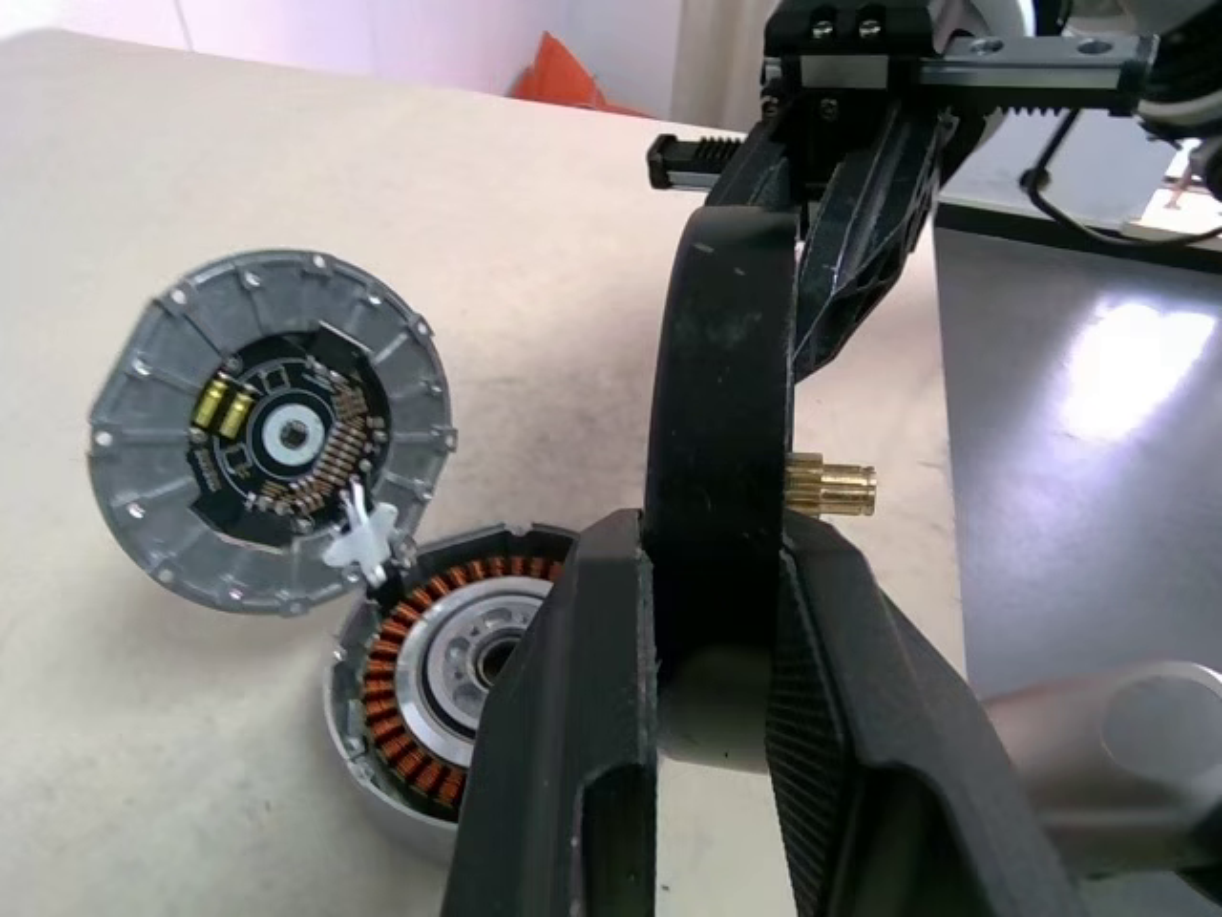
[request] Teleop here, how wide is the lid at (273, 438) so I can set the jaws?
[reply] Measured across, the lid at (273, 438) comes to 8.5 cm.
